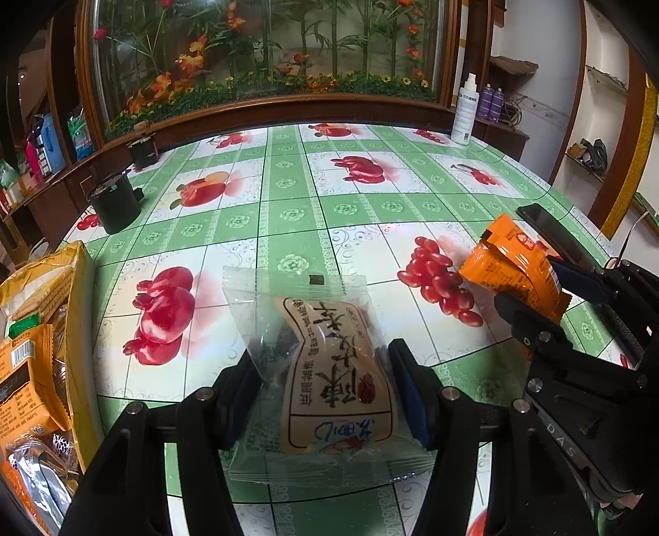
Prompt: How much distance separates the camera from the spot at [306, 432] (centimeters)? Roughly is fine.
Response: 7 cm

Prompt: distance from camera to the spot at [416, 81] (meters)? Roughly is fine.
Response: 0.96 m

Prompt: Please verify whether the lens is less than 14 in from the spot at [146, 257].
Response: yes

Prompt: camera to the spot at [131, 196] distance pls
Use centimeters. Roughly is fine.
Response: 23 cm

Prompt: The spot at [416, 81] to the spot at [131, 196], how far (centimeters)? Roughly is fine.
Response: 136 cm

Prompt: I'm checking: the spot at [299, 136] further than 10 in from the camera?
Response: yes

